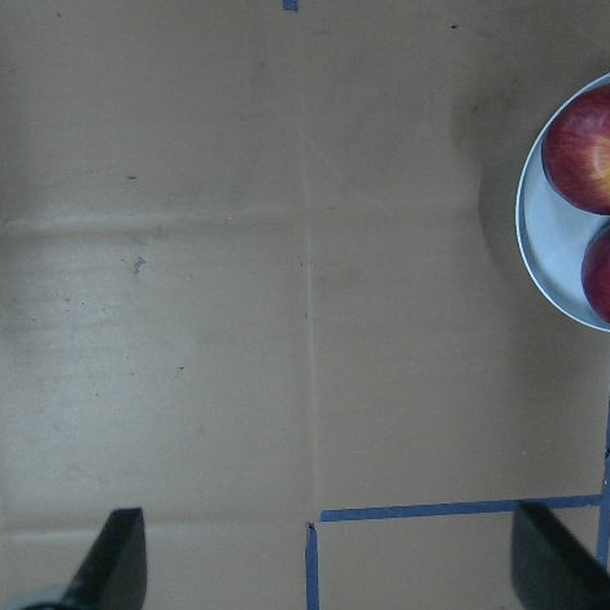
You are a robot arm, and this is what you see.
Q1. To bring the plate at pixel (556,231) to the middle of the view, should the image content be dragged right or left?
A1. left

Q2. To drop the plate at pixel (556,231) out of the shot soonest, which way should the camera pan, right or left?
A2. left

